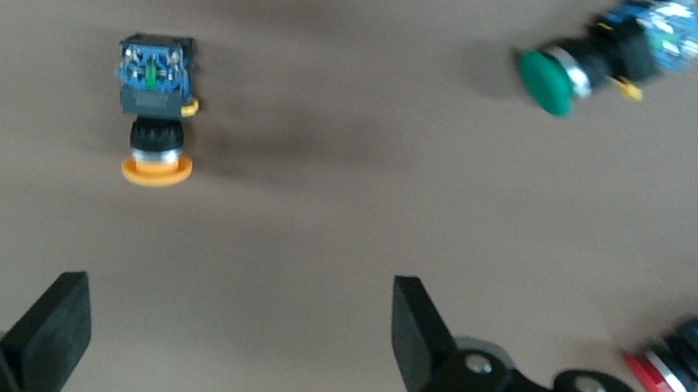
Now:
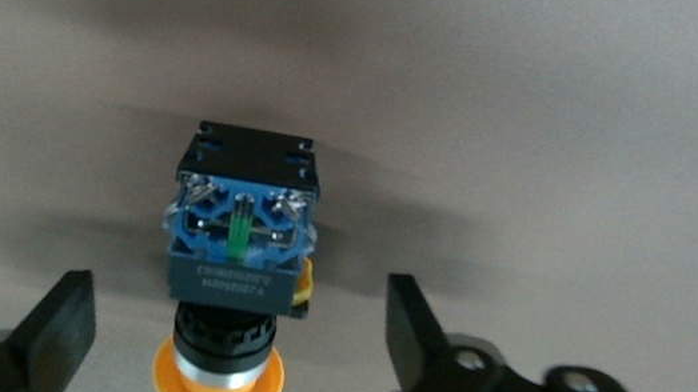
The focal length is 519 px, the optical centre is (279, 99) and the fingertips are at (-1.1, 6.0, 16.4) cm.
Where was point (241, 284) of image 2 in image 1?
[154, 101]
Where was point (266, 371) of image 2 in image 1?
[180, 158]
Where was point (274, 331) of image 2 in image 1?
[182, 135]
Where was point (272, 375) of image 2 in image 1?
[185, 162]
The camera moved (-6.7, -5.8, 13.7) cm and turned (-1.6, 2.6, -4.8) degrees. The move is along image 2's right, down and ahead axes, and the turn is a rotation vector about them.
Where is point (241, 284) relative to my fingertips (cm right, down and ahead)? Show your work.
Match in image 1: (154, 101)
Lens distortion: small
Without the rotation = (154, 101) rotated by (1.6, -2.6, 4.8) degrees = (130, 75)
Parallax in y = 75 - 284 = -209 px
Pixels from centre = 75 - 99 = -24 px
Depth = (focal length * move down - pixels from centre * move ahead) / parallax = (519 * (-5.8) - (-24) * 13.7) / (-209) = (-3010.2 - (-328.8)) / (-209) = -2681.4 / (-209) = 12.8 cm
Right of the camera = (x - centre x) * depth / focal length = (241 - 279) * 12.8 / 519 = -0.9 cm
Down from the camera = (y - centre y) * depth / focal length = (284 - 99) * 12.8 / 519 = 4.6 cm
Offset = (right, down, depth) - fingertips = (-0.9, 4.6, 12.8) - (-1.1, 6.0, 16.4) = (0.2, -1.4, -3.6) cm
Would the fingertips close on that exact spot? maybe
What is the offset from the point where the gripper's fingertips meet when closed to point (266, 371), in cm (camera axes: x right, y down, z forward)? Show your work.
Match in image 1: (180, 158)
Lens distortion: small
Without the rotation = (180, 158) rotated by (1.6, -2.6, 4.8) degrees = (152, 134)
Parallax in y = 134 - 371 = -237 px
Pixels from centre = 134 - 99 = 35 px
Depth = (focal length * move down - pixels from centre * move ahead) / parallax = (519 * (-5.8) - 35 * 13.7) / (-237) = (-3010.2 - 479.5) / (-237) = -3489.7 / (-237) = 14.7 cm
Right of the camera = (x - centre x) * depth / focal length = (266 - 279) * 14.7 / 519 = -0.4 cm
Down from the camera = (y - centre y) * depth / focal length = (371 - 99) * 14.7 / 519 = 7.7 cm
Offset = (right, down, depth) - fingertips = (-0.4, 7.7, 14.7) - (-1.1, 6.0, 16.4) = (0.7, 1.7, -1.7) cm
Would the fingertips close on that exact spot? maybe
